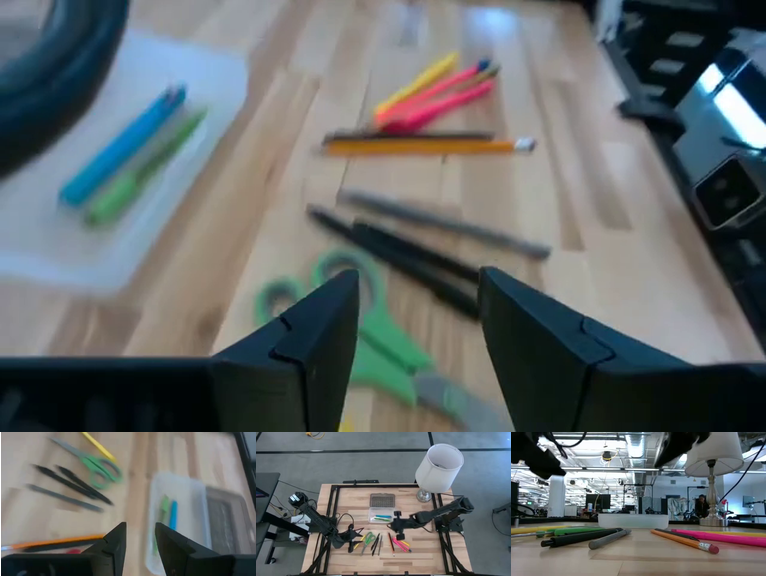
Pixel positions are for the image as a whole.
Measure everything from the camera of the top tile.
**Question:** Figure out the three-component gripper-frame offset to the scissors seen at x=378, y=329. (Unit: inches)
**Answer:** 1 in left, 3 in down and 3 in forward

